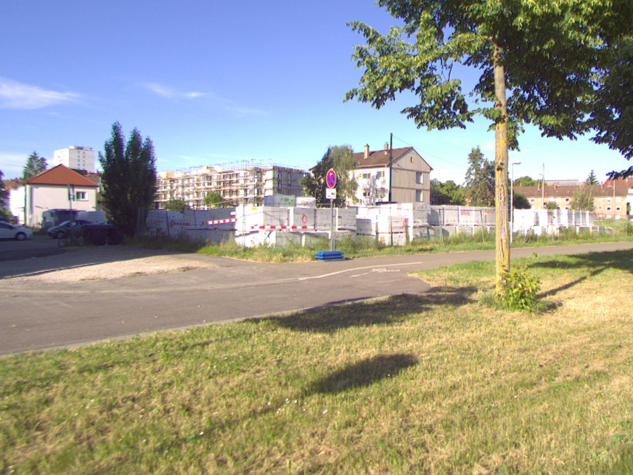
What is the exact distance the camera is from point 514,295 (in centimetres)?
806

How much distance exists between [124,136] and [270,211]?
1386cm

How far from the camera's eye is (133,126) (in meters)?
30.5

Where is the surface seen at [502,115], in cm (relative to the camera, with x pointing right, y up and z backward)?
(312, 197, -841)

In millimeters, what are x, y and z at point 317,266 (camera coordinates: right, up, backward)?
(54, -812, -15298)

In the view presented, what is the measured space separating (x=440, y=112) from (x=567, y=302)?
4010mm

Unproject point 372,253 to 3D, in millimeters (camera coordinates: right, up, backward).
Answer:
(2122, -563, -19500)

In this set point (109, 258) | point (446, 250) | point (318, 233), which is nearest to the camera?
point (109, 258)

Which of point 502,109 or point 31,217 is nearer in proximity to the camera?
point 502,109

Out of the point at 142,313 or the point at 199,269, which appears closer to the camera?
the point at 142,313

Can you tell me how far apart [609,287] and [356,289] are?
5.71 metres

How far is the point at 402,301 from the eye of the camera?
327 inches

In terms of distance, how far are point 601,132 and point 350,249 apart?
977cm

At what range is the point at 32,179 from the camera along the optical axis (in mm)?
77145

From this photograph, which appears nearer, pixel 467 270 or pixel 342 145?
pixel 467 270

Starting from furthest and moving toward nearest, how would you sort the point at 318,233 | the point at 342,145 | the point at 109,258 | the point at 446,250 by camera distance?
the point at 342,145, the point at 446,250, the point at 318,233, the point at 109,258

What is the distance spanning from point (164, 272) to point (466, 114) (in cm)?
916

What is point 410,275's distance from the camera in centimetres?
1326

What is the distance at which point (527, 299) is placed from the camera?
8.07 m

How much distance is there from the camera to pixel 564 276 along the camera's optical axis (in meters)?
12.9

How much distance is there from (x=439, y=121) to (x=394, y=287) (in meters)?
3.44

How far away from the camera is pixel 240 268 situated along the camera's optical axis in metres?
14.8

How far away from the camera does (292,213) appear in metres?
20.8
